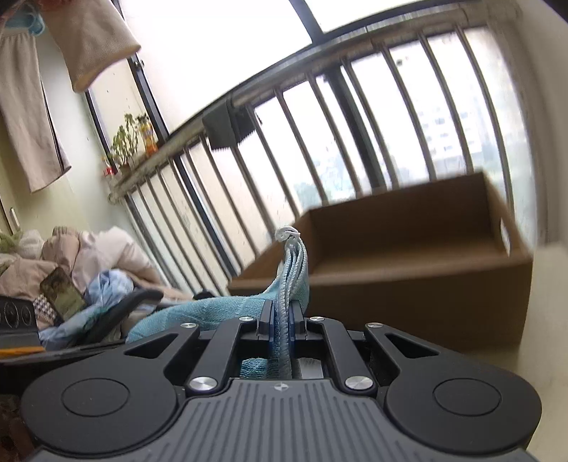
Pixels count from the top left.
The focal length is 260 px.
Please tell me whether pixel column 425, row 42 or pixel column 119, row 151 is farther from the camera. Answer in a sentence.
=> The farther one is pixel column 119, row 151.
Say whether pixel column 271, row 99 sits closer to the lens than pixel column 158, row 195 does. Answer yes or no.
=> yes
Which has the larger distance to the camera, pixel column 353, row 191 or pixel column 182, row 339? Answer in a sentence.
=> The farther one is pixel column 353, row 191.
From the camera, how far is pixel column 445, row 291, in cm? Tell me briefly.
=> Around 19.5 centimetres.
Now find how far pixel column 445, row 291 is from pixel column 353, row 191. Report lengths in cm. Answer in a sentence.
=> That's roughly 64.2 centimetres.
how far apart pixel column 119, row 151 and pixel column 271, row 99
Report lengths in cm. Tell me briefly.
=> Around 97.0 centimetres.
